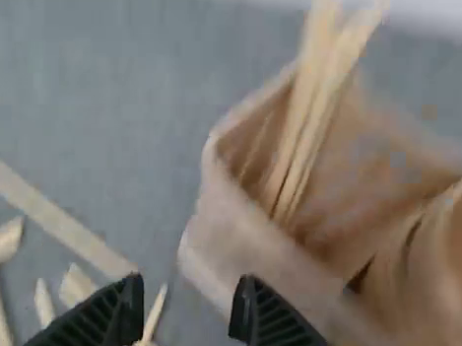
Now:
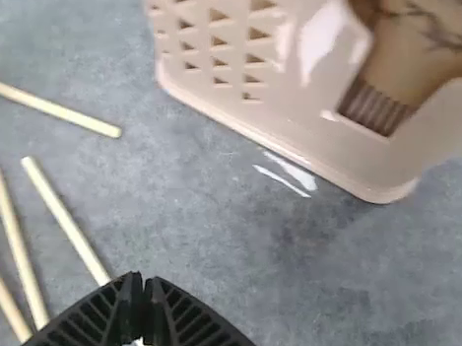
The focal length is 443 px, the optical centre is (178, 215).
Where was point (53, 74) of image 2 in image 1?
[100, 221]
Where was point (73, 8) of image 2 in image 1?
[130, 172]
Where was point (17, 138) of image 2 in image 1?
[57, 265]
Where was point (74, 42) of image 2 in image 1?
[123, 201]
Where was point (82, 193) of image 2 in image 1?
hidden
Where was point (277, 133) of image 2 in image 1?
hidden
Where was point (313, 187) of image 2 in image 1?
out of view
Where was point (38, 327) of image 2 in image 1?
out of view
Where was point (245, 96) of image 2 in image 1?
hidden
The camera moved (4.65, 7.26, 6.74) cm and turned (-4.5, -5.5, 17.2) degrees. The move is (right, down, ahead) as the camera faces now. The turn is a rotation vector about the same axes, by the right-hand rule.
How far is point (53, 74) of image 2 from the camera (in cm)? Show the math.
Match in image 1: (100, 221)
Lens distortion: small
Without the rotation = (100, 221) rotated by (4.5, 5.5, -17.2) degrees = (143, 203)
Shift in y = 203 - 74 = 129 px
Pixels from centre = 203 - 215 = -12 px
Depth = (focal length * move down - pixels from centre * move ahead) / shift = (443 * 7.26 - (-12) * 6.74) / 129 = (3216.18 - (-80.88)) / 129 = 3297.06 / 129 = 25.6 cm
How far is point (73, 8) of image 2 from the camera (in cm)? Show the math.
Match in image 1: (130, 172)
Lens distortion: small
Without the rotation = (130, 172) rotated by (4.5, 5.5, -17.2) degrees = (156, 147)
Shift in y = 147 - 8 = 139 px
Pixels from centre = 147 - 215 = -68 px
Depth = (focal length * move down - pixels from centre * move ahead) / shift = (443 * 7.26 - (-68) * 6.74) / 139 = (3216.18 - (-458.32)) / 139 = 3674.5 / 139 = 26.4 cm
